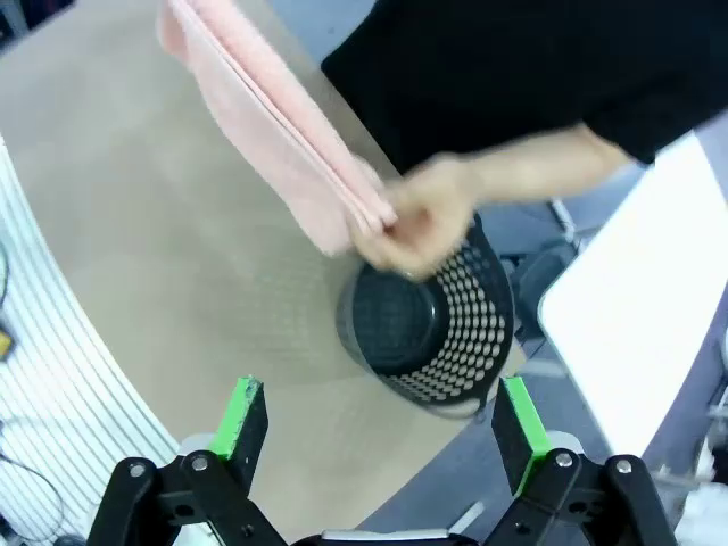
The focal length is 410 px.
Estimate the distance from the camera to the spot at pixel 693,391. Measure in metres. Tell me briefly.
Roughly 2.26 metres.
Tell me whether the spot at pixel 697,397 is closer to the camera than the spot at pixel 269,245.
no
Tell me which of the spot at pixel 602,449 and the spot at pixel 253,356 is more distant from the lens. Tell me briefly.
the spot at pixel 602,449
